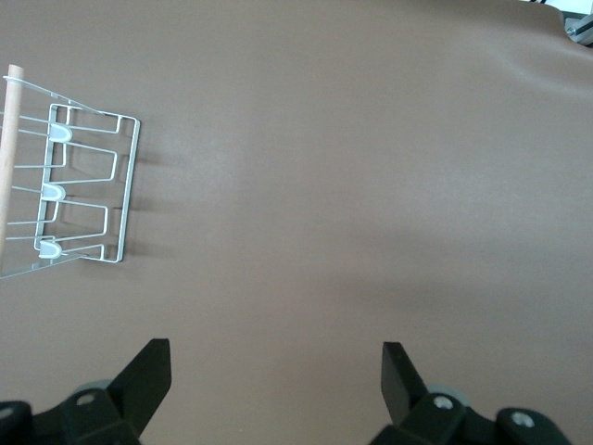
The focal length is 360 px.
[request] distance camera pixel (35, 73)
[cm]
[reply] Around 54.2 cm
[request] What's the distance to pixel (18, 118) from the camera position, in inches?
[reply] Around 15.3 in
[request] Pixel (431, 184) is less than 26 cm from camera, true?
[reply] No
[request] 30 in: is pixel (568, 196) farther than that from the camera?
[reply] No
